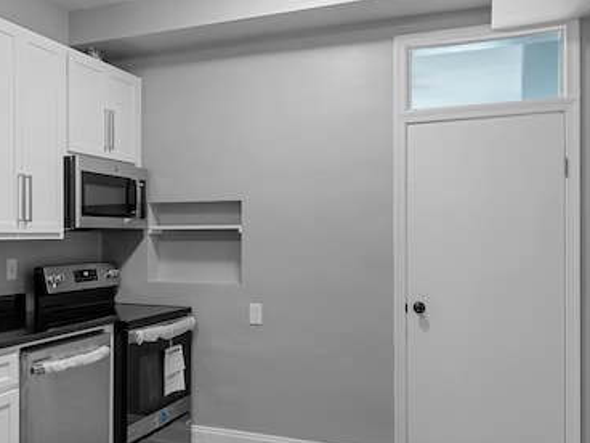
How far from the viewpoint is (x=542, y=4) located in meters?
3.15

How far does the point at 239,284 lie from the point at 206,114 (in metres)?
1.11

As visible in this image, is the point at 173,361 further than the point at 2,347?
Yes

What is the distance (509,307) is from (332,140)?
1.32 m

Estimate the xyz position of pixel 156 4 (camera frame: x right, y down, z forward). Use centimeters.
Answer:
(-84, -132, 382)

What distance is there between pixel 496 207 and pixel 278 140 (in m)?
1.30

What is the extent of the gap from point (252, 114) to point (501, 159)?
1.46 m

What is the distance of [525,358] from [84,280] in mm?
2510

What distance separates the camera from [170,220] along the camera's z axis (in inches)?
172

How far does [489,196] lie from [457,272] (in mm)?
434

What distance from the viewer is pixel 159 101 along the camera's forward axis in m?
4.23

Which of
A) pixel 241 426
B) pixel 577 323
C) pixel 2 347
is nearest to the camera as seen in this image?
pixel 2 347

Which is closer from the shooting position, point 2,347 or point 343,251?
point 2,347

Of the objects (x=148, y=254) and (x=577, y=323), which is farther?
(x=148, y=254)

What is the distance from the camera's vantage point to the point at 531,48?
12.0ft

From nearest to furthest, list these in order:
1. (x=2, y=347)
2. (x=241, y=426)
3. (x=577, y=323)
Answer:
(x=2, y=347) < (x=577, y=323) < (x=241, y=426)

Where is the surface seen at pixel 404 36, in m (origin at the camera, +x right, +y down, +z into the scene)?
(0.62, -1.06, 3.77)

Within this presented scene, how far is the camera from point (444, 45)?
373 centimetres

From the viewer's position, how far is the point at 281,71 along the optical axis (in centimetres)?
398

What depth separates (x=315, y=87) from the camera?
392 cm

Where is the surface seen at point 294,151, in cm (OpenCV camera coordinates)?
(-1, -43, 396)

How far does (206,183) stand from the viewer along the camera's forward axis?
4.14 metres

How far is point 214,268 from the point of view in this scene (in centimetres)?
426
